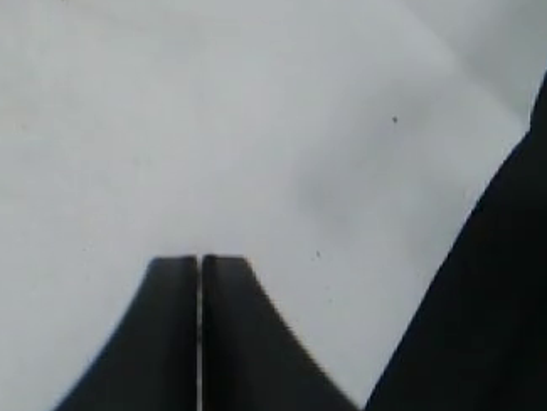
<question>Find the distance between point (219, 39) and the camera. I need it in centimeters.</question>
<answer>That's 43.8 centimeters.</answer>
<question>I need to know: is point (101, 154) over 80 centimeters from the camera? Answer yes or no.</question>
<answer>no</answer>
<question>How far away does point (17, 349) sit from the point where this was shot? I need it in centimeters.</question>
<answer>Looks like 34.9 centimeters.</answer>
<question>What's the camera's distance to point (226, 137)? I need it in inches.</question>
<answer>It's about 16.8 inches away.</answer>
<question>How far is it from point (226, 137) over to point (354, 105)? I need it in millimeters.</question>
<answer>~88 millimeters</answer>
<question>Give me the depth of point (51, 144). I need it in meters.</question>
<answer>Its depth is about 0.376 meters.</answer>
